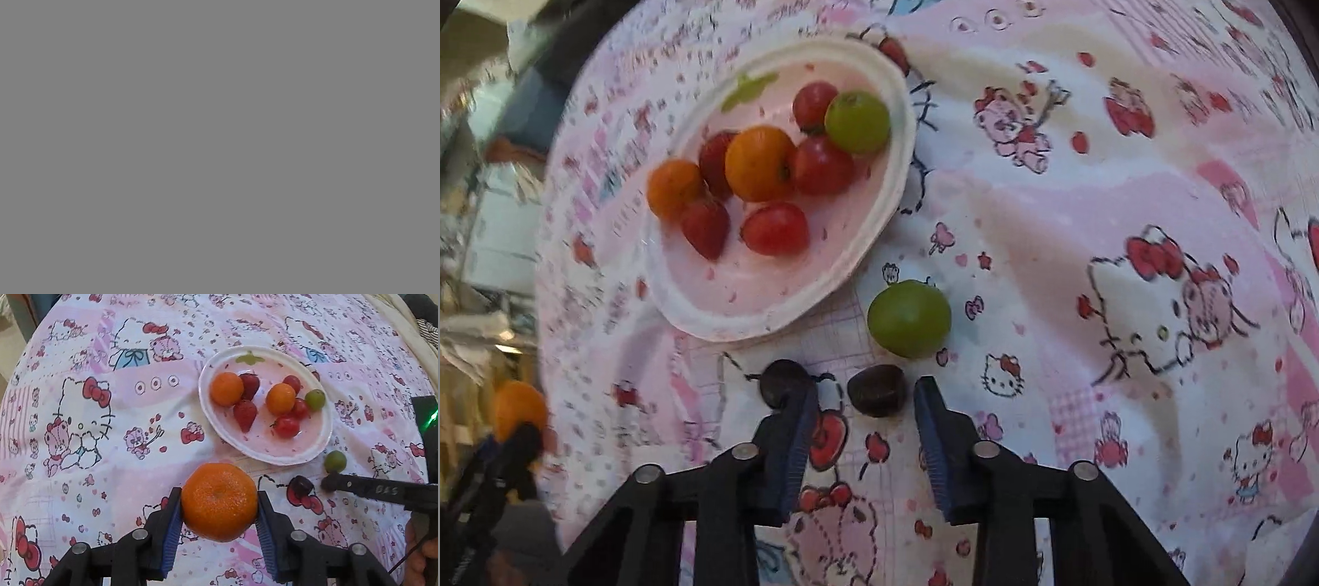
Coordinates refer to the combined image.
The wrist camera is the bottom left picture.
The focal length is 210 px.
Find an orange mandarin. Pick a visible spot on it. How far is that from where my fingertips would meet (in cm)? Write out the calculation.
Where the fingertips would meet: pixel (218, 497), depth ≈ 13.1 cm
Orange mandarin: pixel (219, 501), depth ≈ 9.6 cm
Ahead = object depth − fingertip depth = 9.6 − 13.1 = -3.5 cm
Right of the fingertips ≈ 0.1 cm
Down from the fingertips ≈ -0.7 cm
Distance = √(ahead² + right² + down²) = √((-3.5)² + 0.1² + (-0.7)²) = 3.6 cm
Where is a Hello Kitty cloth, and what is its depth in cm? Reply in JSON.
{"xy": [98, 401], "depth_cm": 22.9}
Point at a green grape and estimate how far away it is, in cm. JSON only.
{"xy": [335, 461], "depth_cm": 25.0}
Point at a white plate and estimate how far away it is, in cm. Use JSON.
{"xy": [319, 445], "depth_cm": 25.7}
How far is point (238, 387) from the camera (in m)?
0.25
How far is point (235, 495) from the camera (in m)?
0.10
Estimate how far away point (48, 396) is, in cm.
20.5
